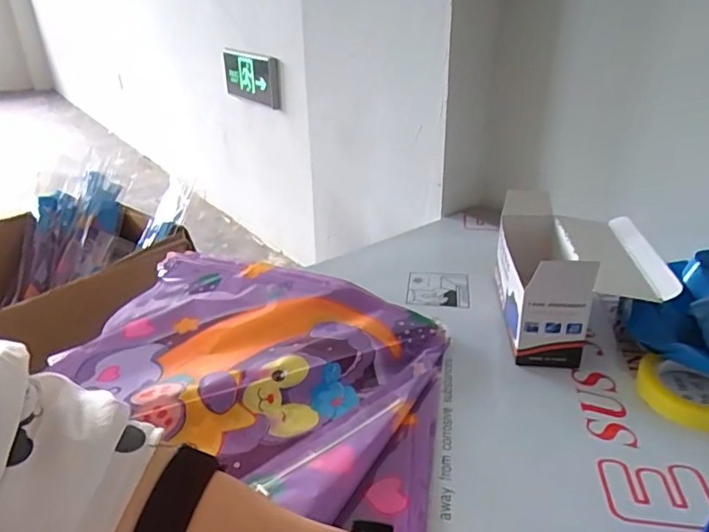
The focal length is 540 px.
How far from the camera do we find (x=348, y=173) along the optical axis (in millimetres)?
1498

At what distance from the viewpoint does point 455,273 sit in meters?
0.835

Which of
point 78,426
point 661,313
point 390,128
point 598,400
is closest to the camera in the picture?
point 78,426

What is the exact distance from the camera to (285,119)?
5.482ft

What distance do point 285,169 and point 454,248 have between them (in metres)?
0.946

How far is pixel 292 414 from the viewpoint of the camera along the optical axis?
0.580m

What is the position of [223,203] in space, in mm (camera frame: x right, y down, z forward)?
(-515, -244, 2108)

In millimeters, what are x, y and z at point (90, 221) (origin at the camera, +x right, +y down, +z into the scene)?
(-640, -107, 1305)

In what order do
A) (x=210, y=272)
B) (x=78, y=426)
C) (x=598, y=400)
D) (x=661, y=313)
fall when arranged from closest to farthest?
(x=78, y=426)
(x=598, y=400)
(x=661, y=313)
(x=210, y=272)

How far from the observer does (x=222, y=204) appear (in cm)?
212.2

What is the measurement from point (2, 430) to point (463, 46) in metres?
0.899

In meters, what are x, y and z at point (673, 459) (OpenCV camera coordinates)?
(0.305, 0.185, 0.515)

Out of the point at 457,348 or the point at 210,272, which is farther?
the point at 210,272

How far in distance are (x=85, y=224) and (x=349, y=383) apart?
3.169 ft

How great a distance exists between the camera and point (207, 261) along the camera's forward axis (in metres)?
0.938

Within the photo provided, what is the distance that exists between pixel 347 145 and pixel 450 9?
619 mm

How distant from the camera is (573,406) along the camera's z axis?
1.956 feet

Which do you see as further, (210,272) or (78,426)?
(210,272)

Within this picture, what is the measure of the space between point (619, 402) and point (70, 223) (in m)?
1.260

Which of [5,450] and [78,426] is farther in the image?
[78,426]

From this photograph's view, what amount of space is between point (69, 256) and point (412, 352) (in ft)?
3.200

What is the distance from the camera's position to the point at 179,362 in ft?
2.162

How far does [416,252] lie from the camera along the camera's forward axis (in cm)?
88.0
